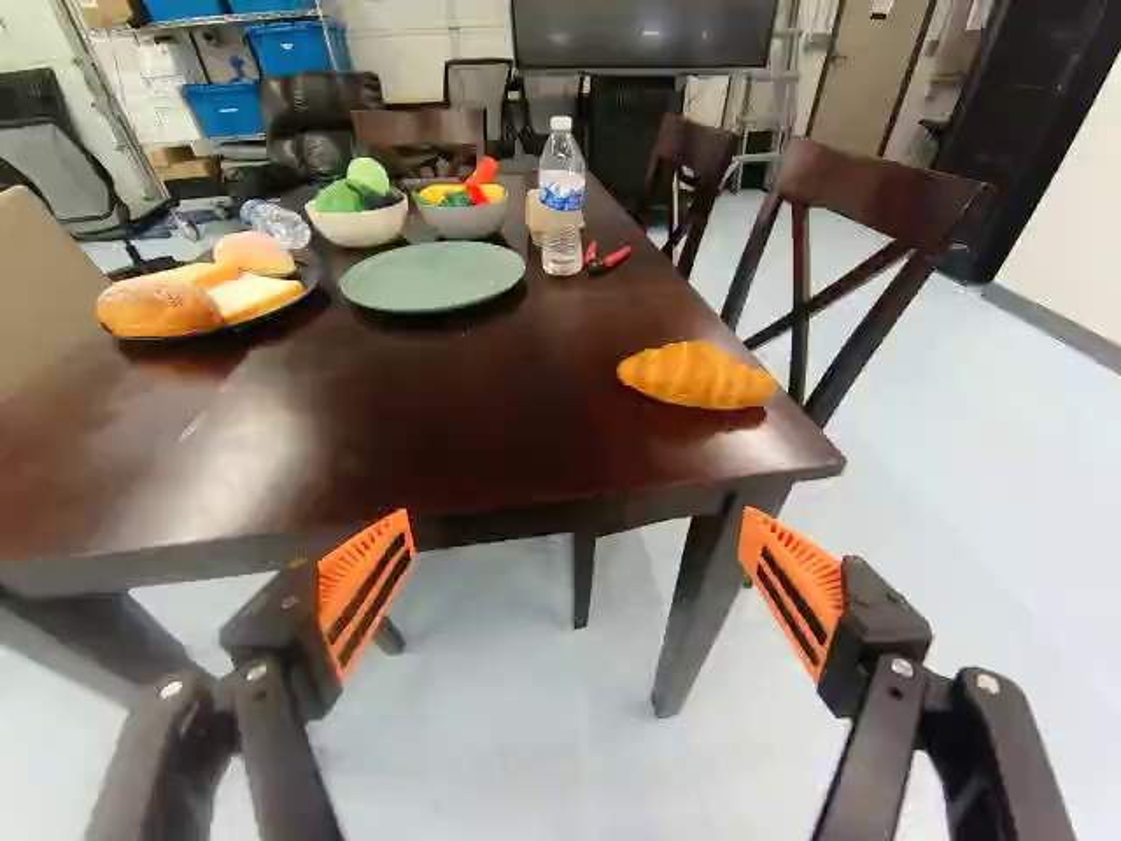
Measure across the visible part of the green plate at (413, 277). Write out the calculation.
Physical size ≈ 24.7 cm
Edges: (342, 277), (521, 277)
Size in the image = 521 - 342 = 179 px
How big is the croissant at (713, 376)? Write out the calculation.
Physical size ≈ 13.7 cm
Edges: (621, 363), (774, 385)
Size in the image = sqrt((774 - 621)^2 + (385 - 363)^2) = 155 px
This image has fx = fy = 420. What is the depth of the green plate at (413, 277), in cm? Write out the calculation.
Distance = focal length * physical size / size in the image = 420 * 24.7 / 179 = 58.0 cm
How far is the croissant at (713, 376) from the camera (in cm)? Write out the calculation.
Distance = focal length * physical size / size in the image = 420 * 13.7 / 155 = 37.1 cm
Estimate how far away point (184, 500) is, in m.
0.30
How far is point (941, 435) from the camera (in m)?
1.38
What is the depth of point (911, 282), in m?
0.52
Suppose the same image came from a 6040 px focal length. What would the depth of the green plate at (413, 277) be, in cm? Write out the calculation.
Distance = focal length * physical size / size in the image = 6040 * 24.7 / 179 = 833.5 cm
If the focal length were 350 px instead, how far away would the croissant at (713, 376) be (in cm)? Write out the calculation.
Distance = focal length * physical size / size in the image = 350 * 13.7 / 155 = 30.9 cm
